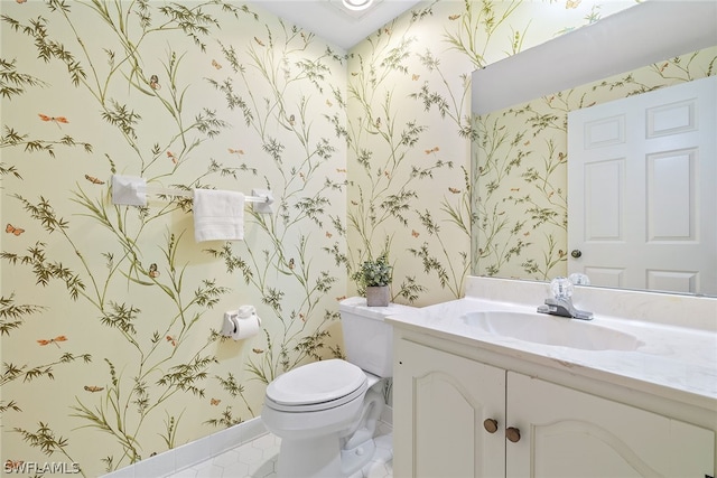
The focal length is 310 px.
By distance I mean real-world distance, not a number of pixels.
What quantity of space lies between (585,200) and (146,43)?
183cm

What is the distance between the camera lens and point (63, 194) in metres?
1.13

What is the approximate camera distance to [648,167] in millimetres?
941

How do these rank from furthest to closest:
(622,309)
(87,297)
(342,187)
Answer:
(342,187), (87,297), (622,309)

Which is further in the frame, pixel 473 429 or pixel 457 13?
pixel 457 13

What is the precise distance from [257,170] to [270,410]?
1.11 metres

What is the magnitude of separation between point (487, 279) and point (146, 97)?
1637 millimetres

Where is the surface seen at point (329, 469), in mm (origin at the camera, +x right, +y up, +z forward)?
(-118, -953, 1269)

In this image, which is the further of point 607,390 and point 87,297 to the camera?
point 87,297

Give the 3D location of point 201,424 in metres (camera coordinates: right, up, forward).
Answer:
(-0.73, -0.87, 1.43)

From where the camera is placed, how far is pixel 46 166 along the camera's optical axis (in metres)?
1.10

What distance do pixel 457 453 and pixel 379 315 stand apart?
2.27 feet

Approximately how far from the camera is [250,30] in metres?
1.57

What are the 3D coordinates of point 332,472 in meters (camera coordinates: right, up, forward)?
(-0.11, -0.97, 1.27)

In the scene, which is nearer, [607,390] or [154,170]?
[607,390]

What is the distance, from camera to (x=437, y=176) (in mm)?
1510

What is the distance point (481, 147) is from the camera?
138 cm

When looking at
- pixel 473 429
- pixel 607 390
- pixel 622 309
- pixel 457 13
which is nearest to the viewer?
pixel 607 390

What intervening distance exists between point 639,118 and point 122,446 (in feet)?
7.30

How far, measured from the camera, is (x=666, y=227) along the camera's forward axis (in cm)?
91

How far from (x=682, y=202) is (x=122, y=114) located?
6.44 feet

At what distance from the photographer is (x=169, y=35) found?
134cm

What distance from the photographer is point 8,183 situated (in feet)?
3.43
